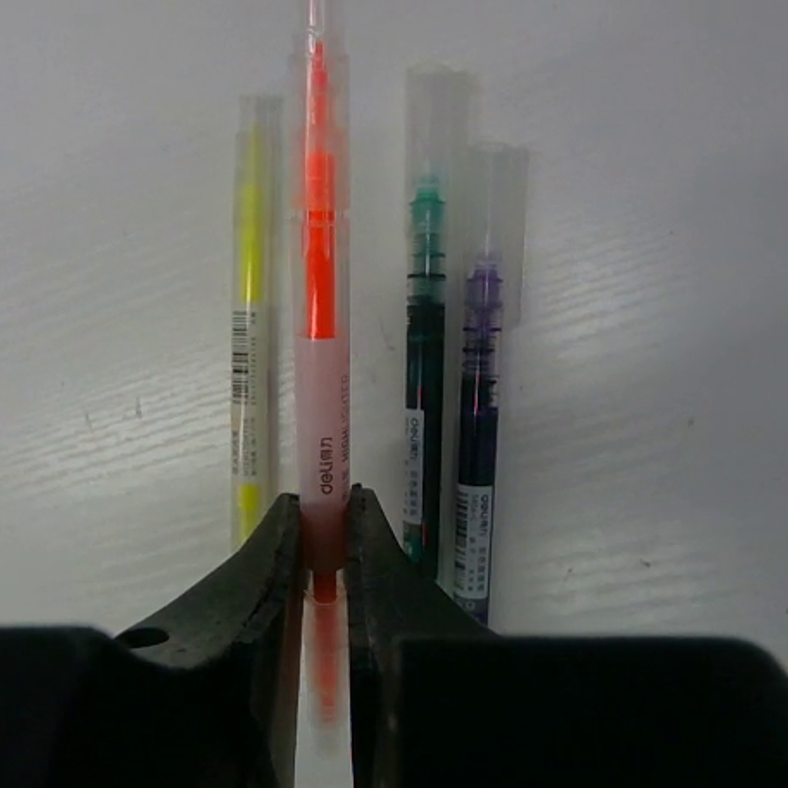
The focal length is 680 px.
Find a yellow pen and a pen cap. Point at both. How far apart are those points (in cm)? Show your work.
Yellow pen: at (259, 112), depth ≈ 17.7 cm
Pen cap: at (497, 164), depth ≈ 16.8 cm
Offset across the image ≈ 6.2 cm
Depth offset = 17.7 − 16.8 = 0.9 cm
Straight-line distance = √(offset across the image² + depth offset²) = √(6.2² + 0.9²) = 6.3 cm
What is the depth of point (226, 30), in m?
0.18
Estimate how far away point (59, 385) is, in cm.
19.5
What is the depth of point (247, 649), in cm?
6.9
